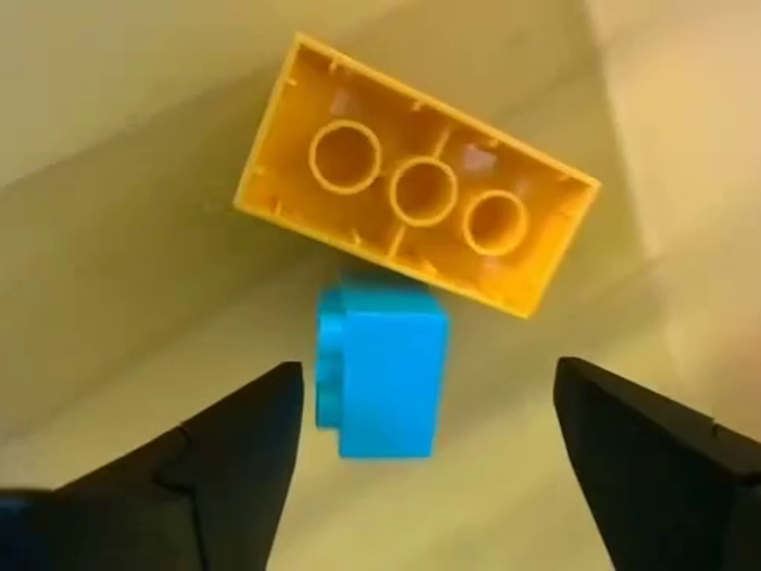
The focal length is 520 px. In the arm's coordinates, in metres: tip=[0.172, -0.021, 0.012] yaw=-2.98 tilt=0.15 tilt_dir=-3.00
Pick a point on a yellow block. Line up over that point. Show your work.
Yellow block: at (381, 173)
Where the gripper would land: (430, 380)
Offset right in the image ≈ -0.009 m
Offset up in the image ≈ 0.043 m
Image right, in the arm's axes = (cos(yaw), sin(yaw)) = (cos(-2.98), sin(-2.98)) = (-0.987, -0.161)
Image up, in the arm's axes = (-sin(yaw), cos(yaw)) = (0.161, -0.987)
Move = offset right * image right + offset up * image up = -0.009 * (-0.987, -0.161) + 0.043 * (0.161, -0.987) = (0.016, -0.041) m
New position = tip + move = (0.172, -0.021) + (0.016, -0.041) = (0.188, -0.062) m
Length of the move = sqrt(0.016^2 + (-0.041)^2) = 0.044 m
Lined up before moving (within 0.02 m)? 0.044 >= 0.02, so no
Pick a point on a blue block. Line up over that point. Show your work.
Blue block: at (384, 319)
Where the gripper would land: (430, 380)
Offset right in the image ≈ -0.011 m
Offset up in the image ≈ 0.018 m
Image right, in the arm's axes = (cos(yaw), sin(yaw)) = (cos(-2.98), sin(-2.98)) = (-0.987, -0.161)
Image up, in the arm's axes = (-sin(yaw), cos(yaw)) = (0.161, -0.987)
Move = offset right * image right + offset up * image up = -0.011 * (-0.987, -0.161) + 0.018 * (0.161, -0.987) = (0.014, -0.016) m
New position = tip + move = (0.172, -0.021) + (0.014, -0.016) = (0.186, -0.037) m
Length of the move = sqrt(0.014^2 + (-0.016)^2) = 0.021 m
Lined up before moving (within 0.02 m)? 0.021 >= 0.02, so no
